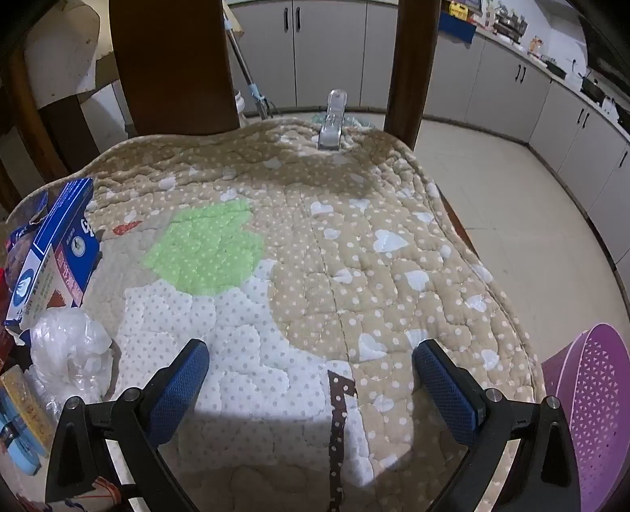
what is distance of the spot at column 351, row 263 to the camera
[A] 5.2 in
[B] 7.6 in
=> A
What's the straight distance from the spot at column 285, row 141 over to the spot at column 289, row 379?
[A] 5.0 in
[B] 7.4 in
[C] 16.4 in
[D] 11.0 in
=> B
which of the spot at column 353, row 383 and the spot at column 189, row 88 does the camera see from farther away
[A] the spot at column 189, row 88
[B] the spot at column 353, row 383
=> A
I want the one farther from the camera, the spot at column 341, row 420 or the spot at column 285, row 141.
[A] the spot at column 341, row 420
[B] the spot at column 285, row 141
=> B
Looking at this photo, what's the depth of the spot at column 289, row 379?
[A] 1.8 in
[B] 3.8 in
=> B
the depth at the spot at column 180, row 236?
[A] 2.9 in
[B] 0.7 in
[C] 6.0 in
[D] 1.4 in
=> C
